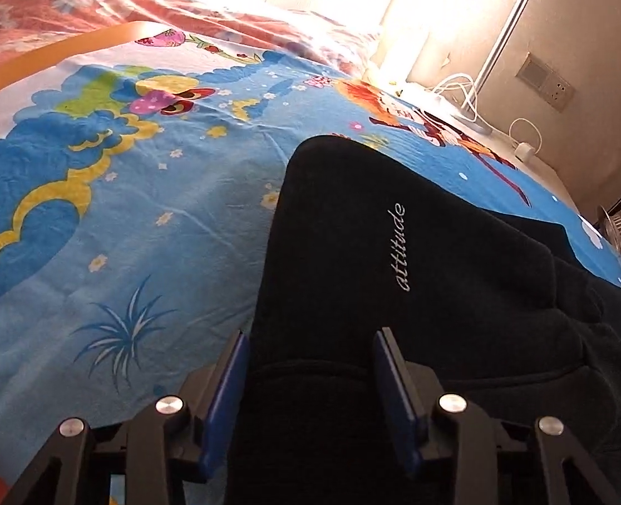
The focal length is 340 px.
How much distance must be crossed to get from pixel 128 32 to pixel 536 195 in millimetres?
722

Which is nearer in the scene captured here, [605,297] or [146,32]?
[605,297]

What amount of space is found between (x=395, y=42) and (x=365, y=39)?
159 mm

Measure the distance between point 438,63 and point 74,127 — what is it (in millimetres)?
861

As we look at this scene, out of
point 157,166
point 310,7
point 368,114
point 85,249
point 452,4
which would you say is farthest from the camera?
point 310,7

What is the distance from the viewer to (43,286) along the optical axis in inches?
5.62

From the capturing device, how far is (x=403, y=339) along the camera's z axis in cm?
14.1

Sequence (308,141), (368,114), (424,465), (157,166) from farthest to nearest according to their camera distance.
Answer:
(368,114) → (157,166) → (308,141) → (424,465)

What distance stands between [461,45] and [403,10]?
177 millimetres

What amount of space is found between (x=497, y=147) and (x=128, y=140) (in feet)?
2.414

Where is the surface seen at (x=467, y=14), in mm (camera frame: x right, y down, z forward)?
(399, -610, 656)

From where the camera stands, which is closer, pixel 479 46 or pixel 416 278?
pixel 416 278

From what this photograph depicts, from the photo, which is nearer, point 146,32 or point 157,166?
point 157,166

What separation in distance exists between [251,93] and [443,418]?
394mm

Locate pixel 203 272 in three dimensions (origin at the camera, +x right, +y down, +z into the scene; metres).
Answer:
(-0.058, 0.011, 0.181)

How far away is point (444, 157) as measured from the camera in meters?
0.401

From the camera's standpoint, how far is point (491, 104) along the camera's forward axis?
78.2 cm

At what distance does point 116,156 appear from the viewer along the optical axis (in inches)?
9.13

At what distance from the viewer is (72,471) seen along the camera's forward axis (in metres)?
0.047

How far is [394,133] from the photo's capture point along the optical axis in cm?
39.5

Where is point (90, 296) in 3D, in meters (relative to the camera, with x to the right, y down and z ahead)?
(-0.113, 0.022, 0.149)

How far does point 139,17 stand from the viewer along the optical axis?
52.1 centimetres

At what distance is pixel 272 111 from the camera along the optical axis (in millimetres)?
349
